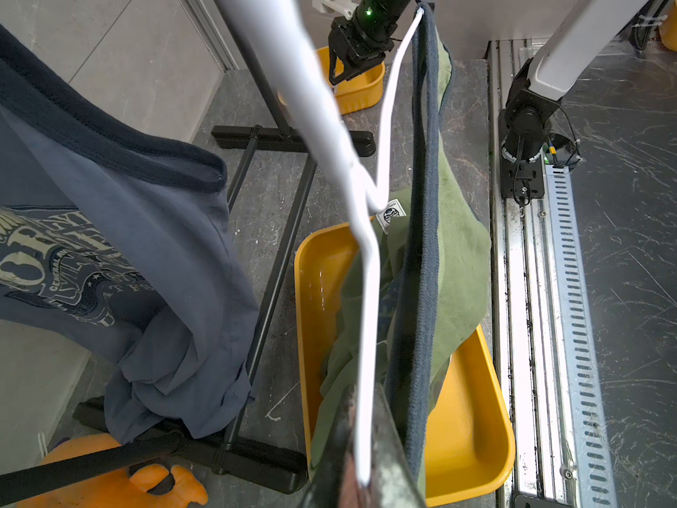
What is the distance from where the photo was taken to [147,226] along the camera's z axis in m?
0.243

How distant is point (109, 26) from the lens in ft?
1.918

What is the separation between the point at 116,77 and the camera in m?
0.607

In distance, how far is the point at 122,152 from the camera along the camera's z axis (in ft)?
0.678

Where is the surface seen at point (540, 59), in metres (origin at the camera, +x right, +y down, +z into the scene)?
(0.281, -0.252, 0.361)

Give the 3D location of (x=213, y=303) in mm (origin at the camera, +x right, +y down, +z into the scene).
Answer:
(-144, 54, 351)

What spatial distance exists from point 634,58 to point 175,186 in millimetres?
879

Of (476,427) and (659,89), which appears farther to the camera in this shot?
(659,89)

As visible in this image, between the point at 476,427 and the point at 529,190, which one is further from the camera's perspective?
the point at 529,190

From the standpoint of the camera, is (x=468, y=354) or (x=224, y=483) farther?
(x=224, y=483)

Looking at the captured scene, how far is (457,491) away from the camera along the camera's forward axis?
1.024ft

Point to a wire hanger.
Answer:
(370,308)

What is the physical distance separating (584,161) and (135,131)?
2.169 feet

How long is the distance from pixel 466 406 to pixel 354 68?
1.654 ft

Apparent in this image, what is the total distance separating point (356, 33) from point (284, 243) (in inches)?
13.56

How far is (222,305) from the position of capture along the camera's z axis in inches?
15.03

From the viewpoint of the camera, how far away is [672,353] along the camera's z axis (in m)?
0.353

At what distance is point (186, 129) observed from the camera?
78.2cm
